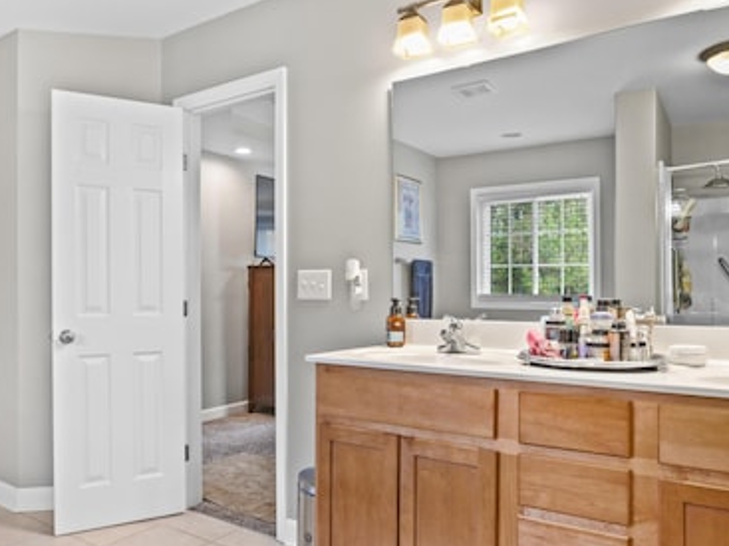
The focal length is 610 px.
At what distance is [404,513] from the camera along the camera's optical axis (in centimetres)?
184

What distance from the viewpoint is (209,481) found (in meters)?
3.59

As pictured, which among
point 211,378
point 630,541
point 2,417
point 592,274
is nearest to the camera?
point 630,541

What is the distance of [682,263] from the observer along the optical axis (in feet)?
6.53

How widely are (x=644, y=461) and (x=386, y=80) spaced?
1753 millimetres

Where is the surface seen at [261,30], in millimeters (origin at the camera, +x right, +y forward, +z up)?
(-509, 2958, 1173)

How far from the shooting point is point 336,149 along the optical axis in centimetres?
269

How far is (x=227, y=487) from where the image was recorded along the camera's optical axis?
11.4ft

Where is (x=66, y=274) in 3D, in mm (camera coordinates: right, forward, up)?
(-1450, 2854, -10)

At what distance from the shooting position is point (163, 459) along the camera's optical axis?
305 centimetres

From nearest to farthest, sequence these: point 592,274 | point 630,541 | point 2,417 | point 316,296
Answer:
point 630,541, point 592,274, point 316,296, point 2,417

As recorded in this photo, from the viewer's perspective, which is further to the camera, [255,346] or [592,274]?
[255,346]

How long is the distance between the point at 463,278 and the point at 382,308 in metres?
0.37

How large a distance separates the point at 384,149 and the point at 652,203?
104cm

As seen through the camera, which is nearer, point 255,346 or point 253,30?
point 253,30

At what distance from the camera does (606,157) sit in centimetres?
213

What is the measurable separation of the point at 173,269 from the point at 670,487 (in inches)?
96.1

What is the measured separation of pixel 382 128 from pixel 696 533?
1800 millimetres

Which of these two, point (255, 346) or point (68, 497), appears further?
point (255, 346)

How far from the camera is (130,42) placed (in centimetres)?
332

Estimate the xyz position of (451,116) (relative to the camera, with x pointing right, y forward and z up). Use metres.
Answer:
(0.34, 2.44, 0.62)

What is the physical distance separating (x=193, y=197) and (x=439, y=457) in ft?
6.94

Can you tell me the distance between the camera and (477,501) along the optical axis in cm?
171
